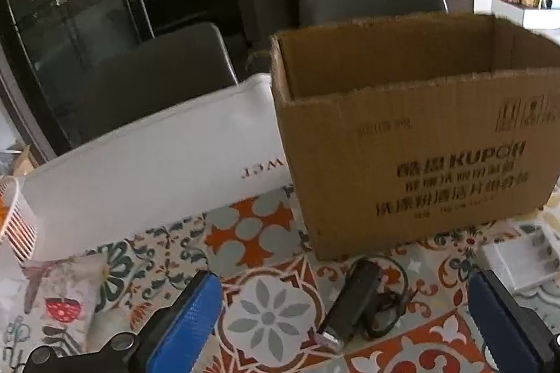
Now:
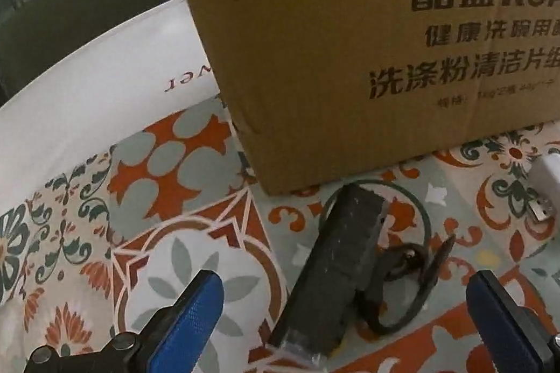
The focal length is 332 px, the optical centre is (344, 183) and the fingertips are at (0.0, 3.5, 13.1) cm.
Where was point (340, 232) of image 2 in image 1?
[356, 283]
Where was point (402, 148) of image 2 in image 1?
[397, 238]
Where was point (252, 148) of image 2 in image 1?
[313, 236]
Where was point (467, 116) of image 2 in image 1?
[435, 221]
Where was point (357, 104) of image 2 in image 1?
[370, 218]
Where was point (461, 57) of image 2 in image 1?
[427, 194]
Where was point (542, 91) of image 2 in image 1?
[487, 203]
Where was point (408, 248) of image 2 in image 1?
[392, 294]
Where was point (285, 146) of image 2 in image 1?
[331, 235]
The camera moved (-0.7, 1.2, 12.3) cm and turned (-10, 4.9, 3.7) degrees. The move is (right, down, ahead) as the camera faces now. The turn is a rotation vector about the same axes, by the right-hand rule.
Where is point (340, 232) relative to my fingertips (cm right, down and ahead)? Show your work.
In image 1: (356, 283)
Lens distortion: too large to triangulate
Depth ≈ 12.1 cm
Right of the camera = (x - centre x) · depth / focal length = (340 - 344) · 12.1 / 332 = -0.1 cm
Down from the camera = (y - centre y) · depth / focal length = (232 - 183) · 12.1 / 332 = 1.8 cm
From the fingertips = (right, down, depth) - fingertips = (-0.1, 1.8, 12.1) - (0.0, 3.5, 13.1) = (-0.1, -1.7, -1.0) cm
Between the fingers? no
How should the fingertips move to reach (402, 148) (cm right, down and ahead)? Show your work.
In image 1: (397, 238)
Lens distortion: small
Corrected for the turn = (397, 238) rotated by (10, -4.9, -3.7) degrees = (369, 177)
Parallax in x = 369 - 402 = -33 px
Pixels from centre = 369 - 344 = 25 px
Depth = (focal length · move right - pixels from centre · move ahead) / parallax = (332 · (-0.7) - 25 · 12.3) / (-33) = (-232.4 - 307.5) / (-33) = -539.9 / (-33) = 16.4 cm
Right of the camera = (x - centre x) · depth / focal length = (402 - 344) · 16.4 / 332 = 2.9 cm
Down from the camera = (y - centre y) · depth / focal length = (148 - 183) · 16.4 / 332 = -1.7 cm
From the fingertips = (right, down, depth) - fingertips = (2.9, -1.7, 16.4) - (0.0, 3.5, 13.1) = (2.9, -5.2, 3.3) cm
Between the fingers? no
